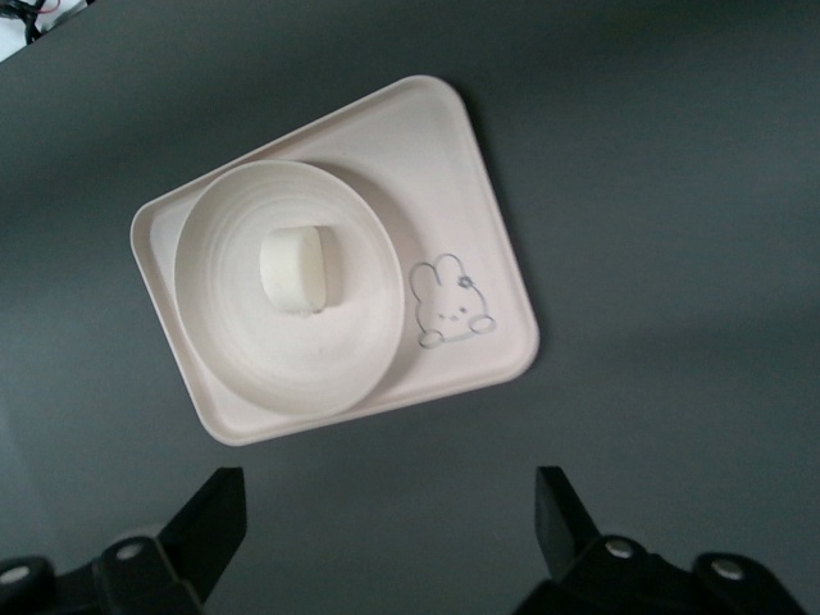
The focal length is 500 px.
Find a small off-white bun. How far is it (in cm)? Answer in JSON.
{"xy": [297, 269], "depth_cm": 35.1}
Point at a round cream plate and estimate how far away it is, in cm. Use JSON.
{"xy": [218, 320], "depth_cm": 40.8}
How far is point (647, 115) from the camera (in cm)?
30.3
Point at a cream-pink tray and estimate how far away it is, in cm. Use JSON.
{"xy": [486, 255], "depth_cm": 34.0}
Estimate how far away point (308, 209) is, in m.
0.37
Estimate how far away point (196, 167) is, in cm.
39.6
